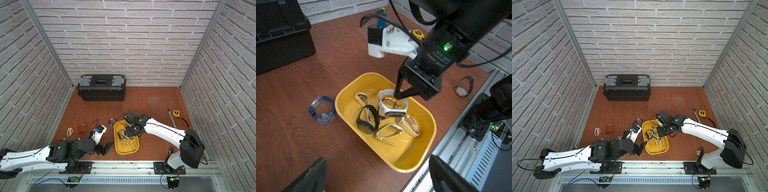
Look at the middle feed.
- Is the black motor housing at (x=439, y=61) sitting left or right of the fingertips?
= right
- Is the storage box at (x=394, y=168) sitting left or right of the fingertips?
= right
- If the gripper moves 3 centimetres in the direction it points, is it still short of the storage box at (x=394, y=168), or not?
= yes
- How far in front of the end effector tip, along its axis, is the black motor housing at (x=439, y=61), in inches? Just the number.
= 4.2
